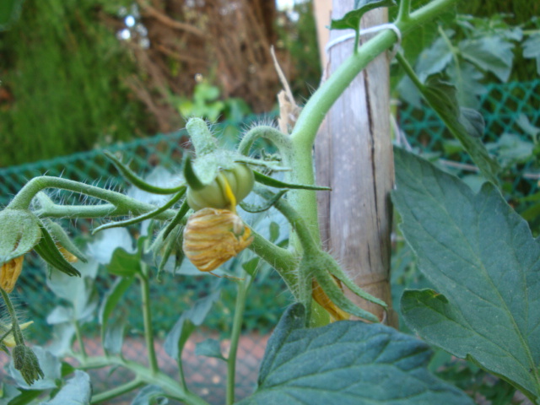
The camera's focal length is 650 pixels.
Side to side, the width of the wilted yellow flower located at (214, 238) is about 0.6 in.
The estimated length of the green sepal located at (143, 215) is 0.9 in.
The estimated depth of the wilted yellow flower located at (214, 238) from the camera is 5.9 in.
